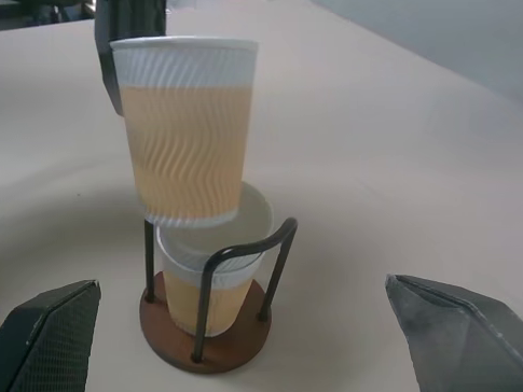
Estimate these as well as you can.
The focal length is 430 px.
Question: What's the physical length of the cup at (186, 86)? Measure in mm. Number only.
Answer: 87

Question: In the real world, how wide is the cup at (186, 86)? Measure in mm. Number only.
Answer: 58

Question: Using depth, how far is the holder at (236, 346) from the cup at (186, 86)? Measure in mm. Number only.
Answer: 193

